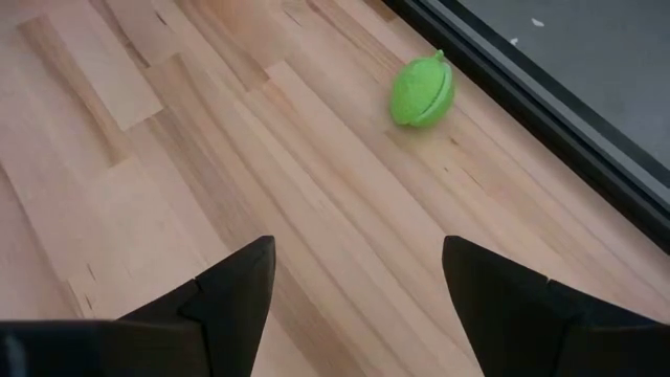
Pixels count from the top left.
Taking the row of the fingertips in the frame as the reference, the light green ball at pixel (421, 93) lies above it.
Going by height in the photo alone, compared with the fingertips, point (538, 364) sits lower.
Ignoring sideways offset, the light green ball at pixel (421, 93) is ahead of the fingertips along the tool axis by 19.5 centimetres.
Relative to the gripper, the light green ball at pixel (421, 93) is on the right.
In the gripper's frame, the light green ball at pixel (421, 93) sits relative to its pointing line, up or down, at 3.3 centimetres up.
